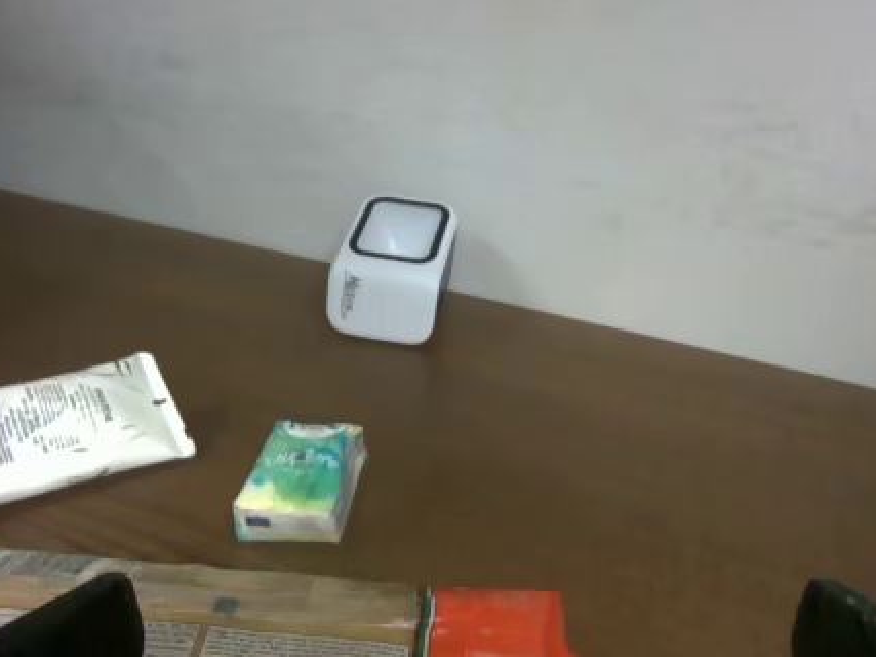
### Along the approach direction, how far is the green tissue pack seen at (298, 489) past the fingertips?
Around 8.1in to go.

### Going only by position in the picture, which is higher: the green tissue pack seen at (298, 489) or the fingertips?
In the picture, the green tissue pack seen at (298, 489) appears higher than the fingertips.

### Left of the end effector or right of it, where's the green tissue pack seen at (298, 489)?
Looks like left.

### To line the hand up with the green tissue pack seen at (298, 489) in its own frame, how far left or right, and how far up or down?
It's 3.3in left and 4.9in down in the gripper's frame.

